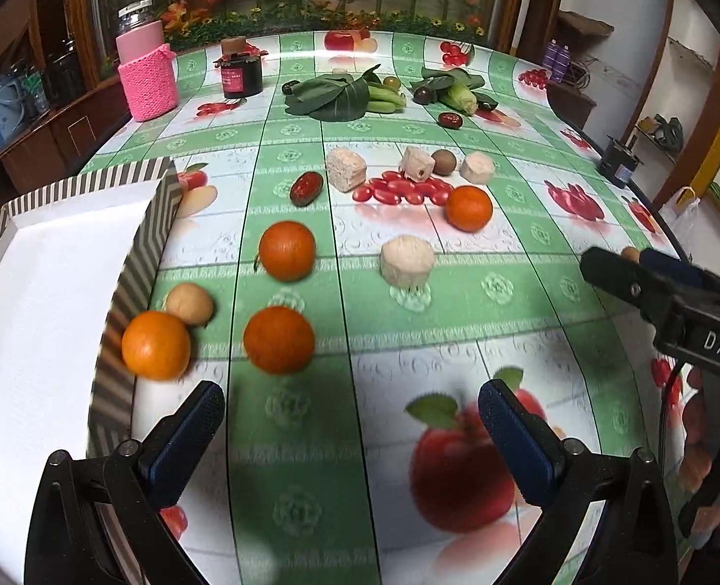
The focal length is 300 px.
What's the depth to the pink knitted jar seen at <148, 78>? -> About 24.6 centimeters
Of the small tan fruit seen at <189, 304> and the brown kiwi seen at <445, 162>, which lies nearer to the camera? -> The small tan fruit
quick check: the striped-rim white box seen at <155, 228> or the point at <215, 428> closer to cam? -> The point at <215, 428>
How far is the striped-rim white box seen at <155, 228> located from the small tan fruit seen at <189, 304>? -> About 6.8 centimeters
